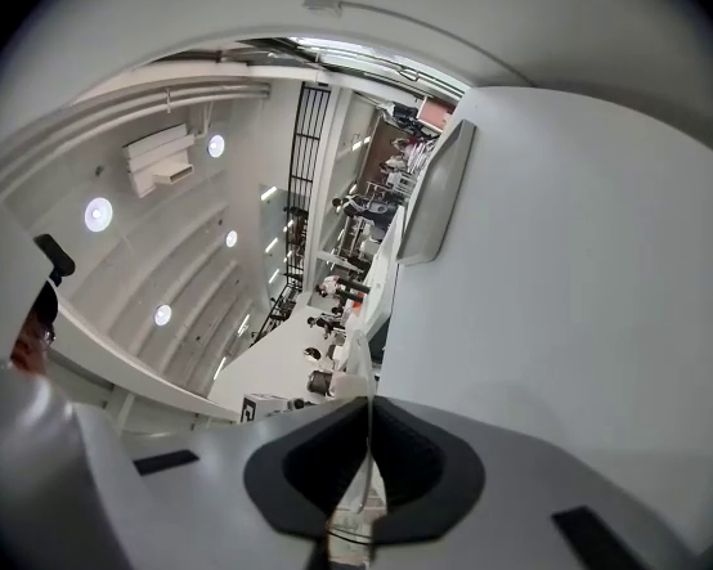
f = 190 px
the spot at pixel (413, 156) rearward offset from the spot at pixel (362, 321) = 250 centimeters.
the spot at pixel (299, 350) compared to the spot at pixel (269, 387), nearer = The spot at pixel (269, 387).
farther of the spot at pixel (433, 339) and the spot at pixel (295, 171) = The spot at pixel (295, 171).
distance from camera to the spot at pixel (278, 367) = 442 centimeters.
